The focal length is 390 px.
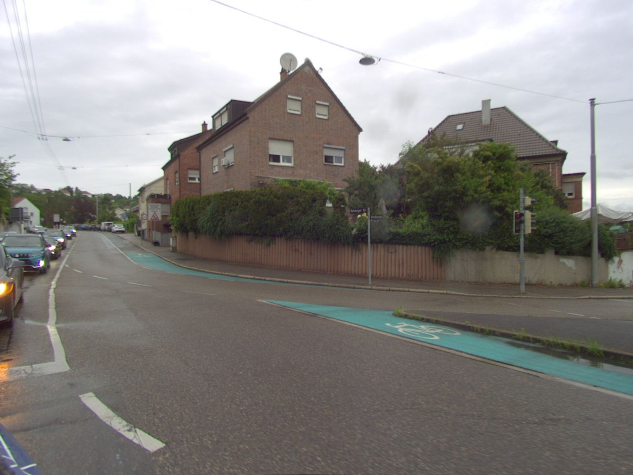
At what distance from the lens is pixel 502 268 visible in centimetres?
1836

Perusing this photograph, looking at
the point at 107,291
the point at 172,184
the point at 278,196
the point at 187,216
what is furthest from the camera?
the point at 172,184

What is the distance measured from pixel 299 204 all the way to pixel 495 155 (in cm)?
957

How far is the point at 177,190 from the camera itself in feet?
129

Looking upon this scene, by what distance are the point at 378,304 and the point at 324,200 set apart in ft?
30.2

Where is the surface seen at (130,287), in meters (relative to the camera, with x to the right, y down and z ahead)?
(-6.26, 1.65, 13.17)

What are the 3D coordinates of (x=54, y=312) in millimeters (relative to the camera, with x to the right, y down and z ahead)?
(-5571, 1540, 8266)

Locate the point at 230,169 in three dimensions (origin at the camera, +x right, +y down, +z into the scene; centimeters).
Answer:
(-590, -456, 2695)

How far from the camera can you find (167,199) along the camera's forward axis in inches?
1674

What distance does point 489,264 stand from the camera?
18.3 m

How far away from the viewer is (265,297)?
11.8m

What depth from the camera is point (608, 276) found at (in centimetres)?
2008

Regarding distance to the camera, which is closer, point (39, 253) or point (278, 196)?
point (39, 253)

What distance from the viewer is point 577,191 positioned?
3224 cm

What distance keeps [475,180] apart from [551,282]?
20.6ft

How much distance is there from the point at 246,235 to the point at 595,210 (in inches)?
774

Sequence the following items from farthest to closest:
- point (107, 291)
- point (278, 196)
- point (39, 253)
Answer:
point (278, 196)
point (39, 253)
point (107, 291)

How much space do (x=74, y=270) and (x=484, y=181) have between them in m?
19.8

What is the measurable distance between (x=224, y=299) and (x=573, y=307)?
33.4ft

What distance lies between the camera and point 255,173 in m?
24.5

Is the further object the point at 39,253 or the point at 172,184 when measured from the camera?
the point at 172,184

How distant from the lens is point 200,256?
82.2 feet

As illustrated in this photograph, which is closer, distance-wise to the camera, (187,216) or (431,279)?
(431,279)
